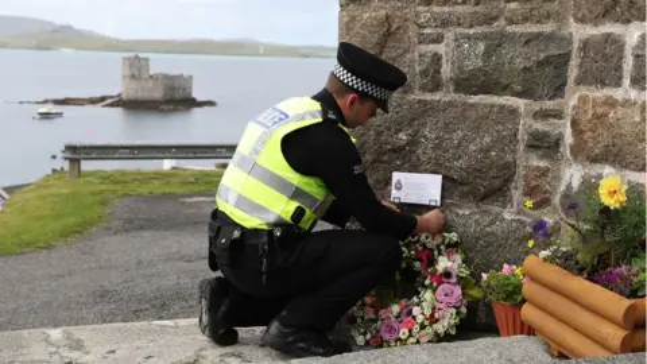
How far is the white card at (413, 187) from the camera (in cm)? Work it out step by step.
Opposite edges: (390, 188), (441, 191)
True size ≈ 25.4 cm
Apparent size = √((441 - 390)² + (191 - 188)²) = 51 px
Focal length ≈ 890 px
Distance = focal length · true size / apparent size = 890 · 25.4 / 51 = 443.3 cm
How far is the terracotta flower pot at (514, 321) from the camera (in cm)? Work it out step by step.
Opposite edges: (491, 303), (534, 334)
True size ≈ 23.3 cm
Apparent size = √((534 - 491)² + (334 - 303)²) = 53 px
Distance = focal length · true size / apparent size = 890 · 23.3 / 53 = 391.3 cm
